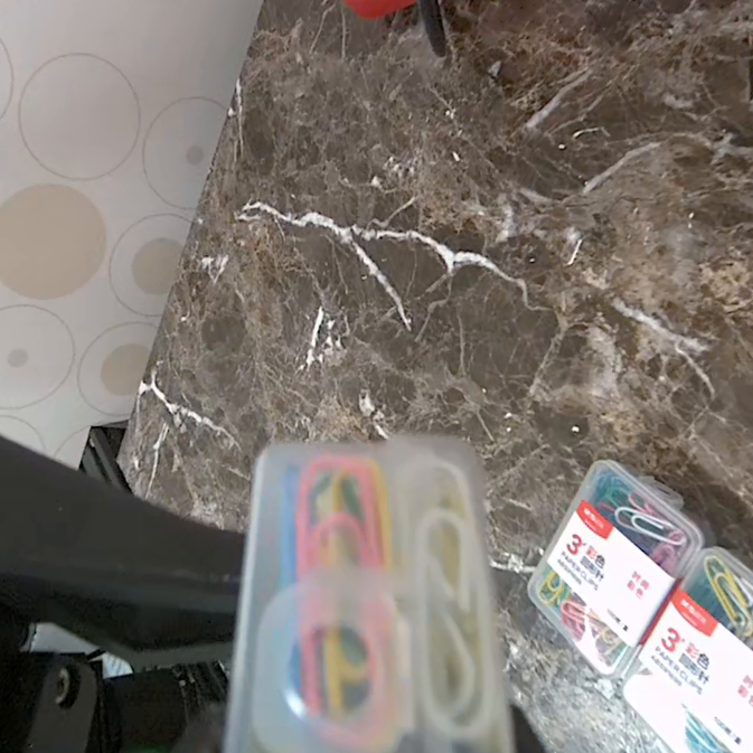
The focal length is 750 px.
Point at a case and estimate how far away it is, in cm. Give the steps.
Location: (354, 647)
Endpoints: (232, 716), (508, 716)
Span in pixels = 508 - 232 = 276 px
Actual span ≈ 2.4 cm
Distance from the camera = focal length * actual span / span in pixels = 750 * 2.4 / 276 = 6.5 cm
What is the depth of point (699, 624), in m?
0.275
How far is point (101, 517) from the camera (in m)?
0.119
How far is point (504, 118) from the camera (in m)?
0.414
